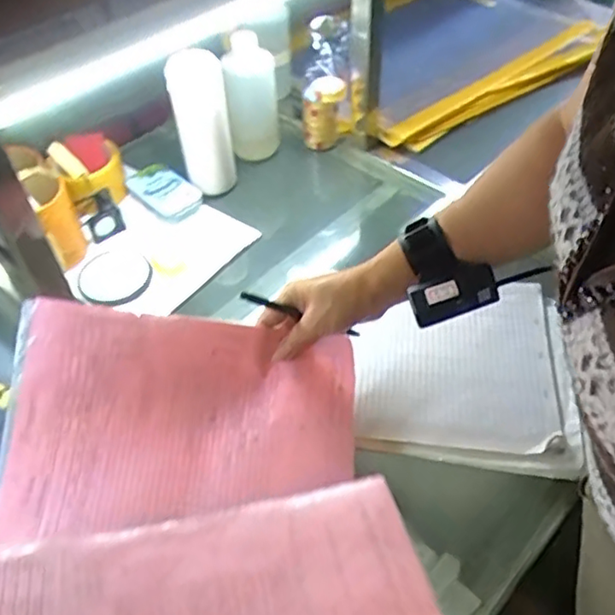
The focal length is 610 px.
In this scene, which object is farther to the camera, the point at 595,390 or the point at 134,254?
the point at 134,254

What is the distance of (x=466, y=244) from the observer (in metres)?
0.502

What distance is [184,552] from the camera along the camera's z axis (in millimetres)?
411

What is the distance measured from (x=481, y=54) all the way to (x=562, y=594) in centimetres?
91.1

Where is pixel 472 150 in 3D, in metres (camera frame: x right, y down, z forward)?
(0.332, -0.315, 1.228)

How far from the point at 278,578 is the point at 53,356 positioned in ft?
0.914

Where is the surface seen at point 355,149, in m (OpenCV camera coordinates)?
(0.075, -0.246, 0.949)

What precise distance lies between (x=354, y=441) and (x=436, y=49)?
2.766 ft

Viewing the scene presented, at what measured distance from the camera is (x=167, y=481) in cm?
53.6

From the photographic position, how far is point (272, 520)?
43.0 cm

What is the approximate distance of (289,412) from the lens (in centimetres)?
55.1

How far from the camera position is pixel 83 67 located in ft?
1.881

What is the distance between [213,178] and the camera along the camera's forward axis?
834 millimetres

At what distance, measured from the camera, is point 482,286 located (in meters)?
0.492

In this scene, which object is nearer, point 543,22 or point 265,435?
point 265,435

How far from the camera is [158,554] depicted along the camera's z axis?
40.7 centimetres

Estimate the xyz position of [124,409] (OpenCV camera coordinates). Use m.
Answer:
(-0.165, 0.092, 0.549)

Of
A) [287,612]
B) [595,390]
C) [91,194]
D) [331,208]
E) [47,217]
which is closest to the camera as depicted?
[595,390]

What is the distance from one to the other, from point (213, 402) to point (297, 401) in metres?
0.078

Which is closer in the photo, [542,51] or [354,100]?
[354,100]

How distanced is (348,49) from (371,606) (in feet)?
2.270

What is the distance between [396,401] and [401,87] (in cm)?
66.1

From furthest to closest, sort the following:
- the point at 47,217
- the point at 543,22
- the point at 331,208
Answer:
the point at 543,22 → the point at 331,208 → the point at 47,217
